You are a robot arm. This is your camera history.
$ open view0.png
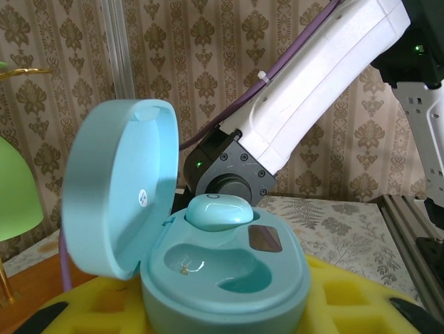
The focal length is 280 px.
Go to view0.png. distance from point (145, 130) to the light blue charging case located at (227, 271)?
My estimate is 4.3 cm.
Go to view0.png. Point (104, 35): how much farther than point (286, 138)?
52.7 cm farther.
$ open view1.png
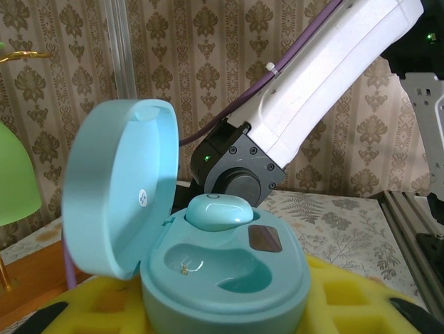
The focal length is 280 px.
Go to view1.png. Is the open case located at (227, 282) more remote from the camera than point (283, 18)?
No
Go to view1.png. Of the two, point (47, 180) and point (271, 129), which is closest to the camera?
I'd say point (271, 129).
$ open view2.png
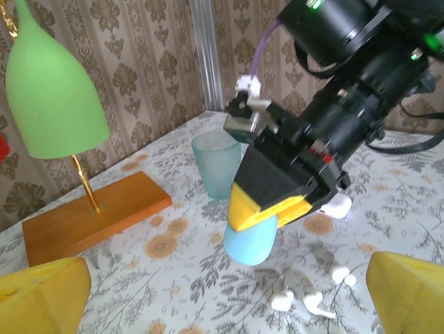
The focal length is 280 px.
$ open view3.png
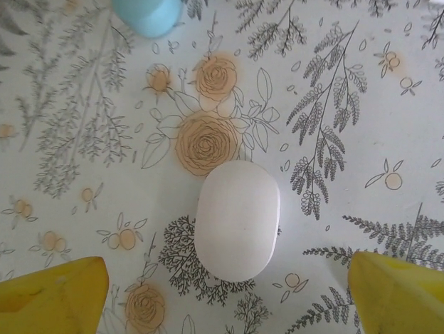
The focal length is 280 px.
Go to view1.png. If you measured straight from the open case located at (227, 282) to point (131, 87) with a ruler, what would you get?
approx 85.6 cm
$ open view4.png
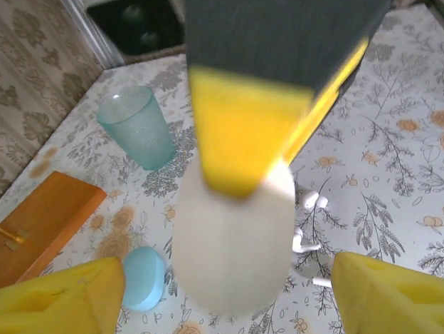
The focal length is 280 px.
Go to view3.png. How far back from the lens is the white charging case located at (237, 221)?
13.3 cm, roughly.
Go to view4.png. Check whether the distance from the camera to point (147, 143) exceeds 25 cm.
Yes
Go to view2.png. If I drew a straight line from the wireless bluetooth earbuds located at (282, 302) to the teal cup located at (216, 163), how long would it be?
They're about 20.4 cm apart.
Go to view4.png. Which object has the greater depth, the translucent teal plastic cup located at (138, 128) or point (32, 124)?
Point (32, 124) lies farther out.
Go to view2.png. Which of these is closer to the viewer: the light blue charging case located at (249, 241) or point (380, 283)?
Point (380, 283) is closer to the camera.
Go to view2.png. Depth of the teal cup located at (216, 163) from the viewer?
It's 40.9 cm away.
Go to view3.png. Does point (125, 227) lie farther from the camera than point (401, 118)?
Yes
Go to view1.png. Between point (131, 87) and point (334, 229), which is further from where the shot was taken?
Point (131, 87) is further.
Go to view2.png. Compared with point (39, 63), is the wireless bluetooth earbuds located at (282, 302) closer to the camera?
No
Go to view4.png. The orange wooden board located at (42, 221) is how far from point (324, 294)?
Best guess: 35.5 cm.
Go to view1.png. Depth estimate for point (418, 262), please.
Around 44.5 cm.
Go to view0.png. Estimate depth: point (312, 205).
Around 68.1 cm.
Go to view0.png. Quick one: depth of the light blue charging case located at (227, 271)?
6.5 cm, roughly.
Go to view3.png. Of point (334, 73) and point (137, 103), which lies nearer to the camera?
Pretty sure it's point (334, 73).
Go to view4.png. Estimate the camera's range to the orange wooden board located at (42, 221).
Maybe 36.6 cm.
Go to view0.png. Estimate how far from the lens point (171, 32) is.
Its depth is about 75.2 cm.
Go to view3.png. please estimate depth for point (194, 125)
Roughly 17.2 cm.
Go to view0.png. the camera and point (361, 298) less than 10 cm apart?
Yes
